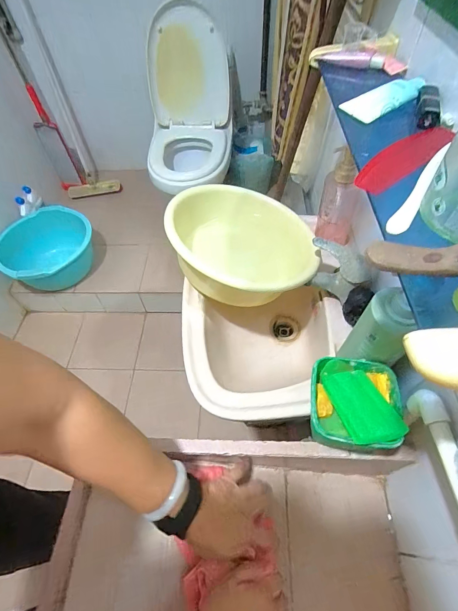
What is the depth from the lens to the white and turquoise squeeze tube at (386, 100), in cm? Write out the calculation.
Opposite edges: (349, 116), (425, 81)
True span across the line of sight ≈ 10.7 cm
Span in the image = sqrt((425 - 349)^2 + (116 - 81)^2) = 84 px
Focal length ≈ 320 px
Distance from the camera = focal length * true span / span in the image = 320 * 10.7 / 84 = 40.8 cm
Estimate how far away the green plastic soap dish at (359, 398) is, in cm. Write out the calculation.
Opposite edges: (310, 427), (409, 428)
True span across the line of sight ≈ 13.2 cm
Span in the image = sqrt((409 - 310)^2 + (428 - 427)^2) = 99 px
Distance from the camera = focal length * true span / span in the image = 320 * 13.2 / 99 = 42.7 cm
